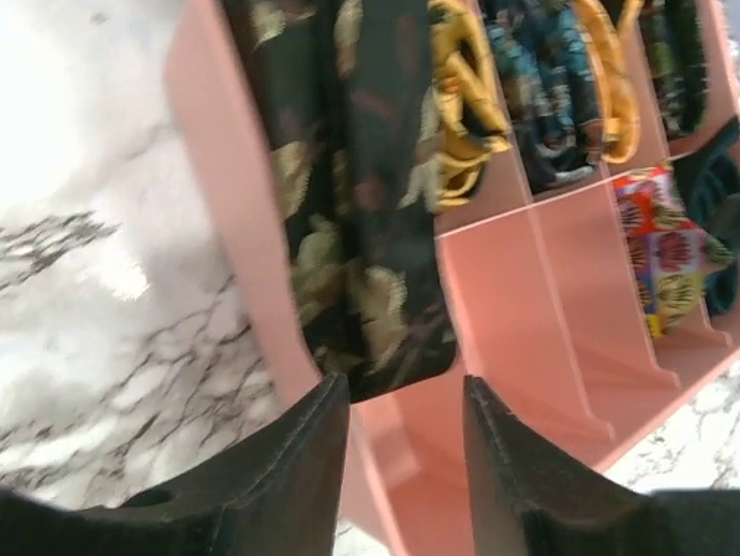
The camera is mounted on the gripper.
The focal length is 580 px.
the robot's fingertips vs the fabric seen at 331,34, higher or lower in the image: lower
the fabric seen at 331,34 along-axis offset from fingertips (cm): 7
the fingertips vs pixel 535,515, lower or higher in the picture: higher
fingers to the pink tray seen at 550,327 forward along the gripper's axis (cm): 9
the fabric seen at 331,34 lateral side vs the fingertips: left
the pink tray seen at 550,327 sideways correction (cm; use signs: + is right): 7
